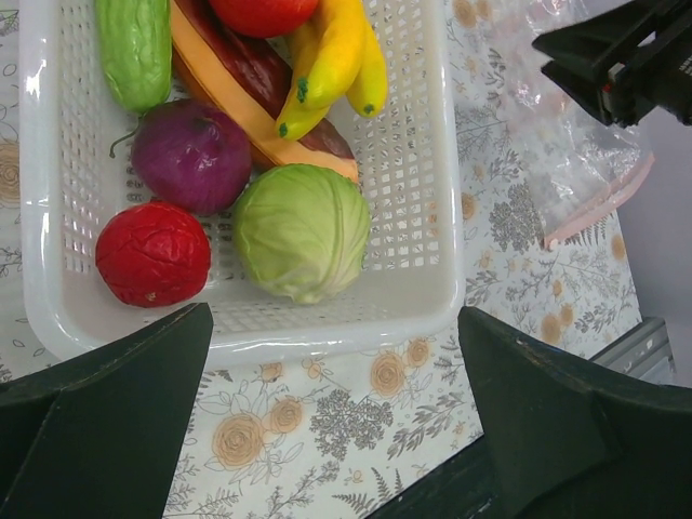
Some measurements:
Query: Would shifting the gripper to the right, as the camera sees it, shrink its sideways misalignment with the red apple?
Result: No
Query: Should the camera pan right to bring the purple onion to the centre of the shot?
Result: No
Query: Suppose the purple onion is dragged straight away from the pale green cabbage. Which way does it move in the camera's view, right or left?
Result: Left
Query: If the gripper moves left in the camera's view, relative to the red apple is it heading away from it or toward it?
Result: Toward it
Query: Sharing only one half of the picture, left or right, which half would mostly show the small red tomato at (152,249)?
Result: Left
Query: Coming at the small red tomato at (152,249) from the side nearest the gripper: is that from the left or right in the image?
Result: Right
